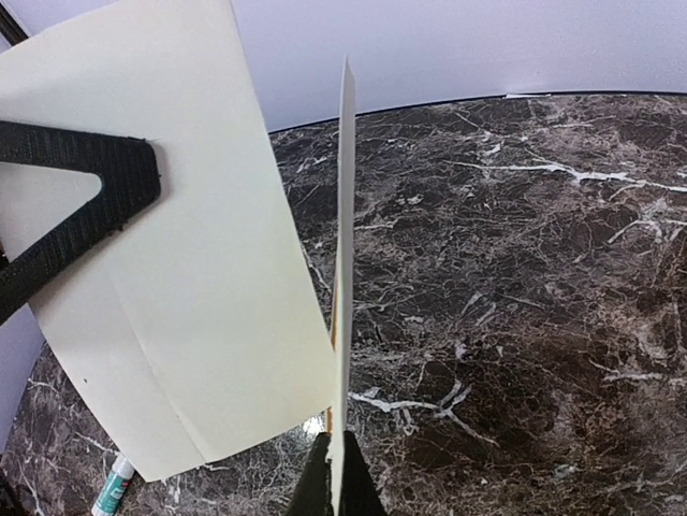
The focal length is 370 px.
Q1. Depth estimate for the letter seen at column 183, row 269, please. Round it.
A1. ~9cm.

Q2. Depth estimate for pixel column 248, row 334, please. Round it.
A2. ~10cm.

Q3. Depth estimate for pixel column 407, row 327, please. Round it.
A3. ~29cm.

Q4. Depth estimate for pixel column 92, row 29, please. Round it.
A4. ~7cm.

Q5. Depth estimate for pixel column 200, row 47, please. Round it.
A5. ~8cm.

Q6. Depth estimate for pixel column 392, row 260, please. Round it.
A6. ~33cm.

